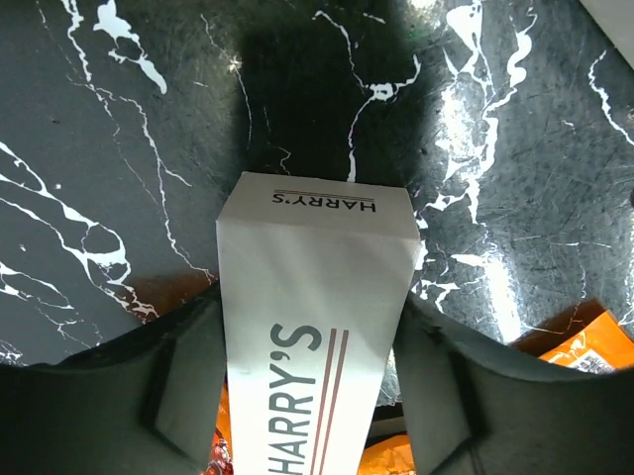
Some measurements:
<question>The surface at [213, 407] — depth? No need to be exact.</question>
<answer>Roughly 5 inches.</answer>
<question>How far is the surface at [184, 319] located from the surface at [571, 262]? No need to be exact.</question>
<answer>Roughly 5 inches.</answer>
<question>Work out which of the surface at [476, 306] and the surface at [112, 156] is closer to the camera.</question>
<answer>The surface at [112, 156].</answer>
<question>Depth estimate for the surface at [330, 147], please. No need to be exact.</question>
<answer>Roughly 5 inches.</answer>
